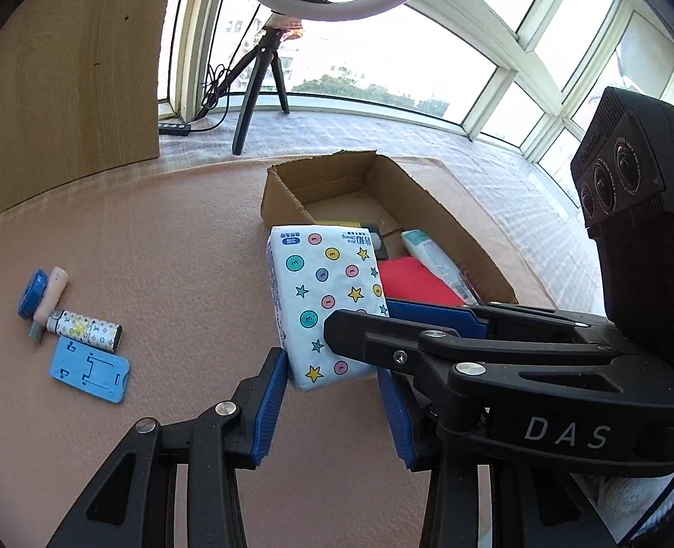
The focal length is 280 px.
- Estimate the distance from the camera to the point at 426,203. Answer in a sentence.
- I'd estimate 12.7 inches.
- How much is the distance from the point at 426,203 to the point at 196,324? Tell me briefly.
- About 11.1 inches apart.
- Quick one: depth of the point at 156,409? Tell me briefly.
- 6.1 inches.
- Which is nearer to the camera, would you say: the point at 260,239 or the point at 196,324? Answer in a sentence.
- It's the point at 196,324.
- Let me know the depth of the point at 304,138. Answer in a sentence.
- It's roughly 17.2 inches from the lens.
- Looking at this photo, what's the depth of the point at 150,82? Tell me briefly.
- Looks like 8.8 inches.
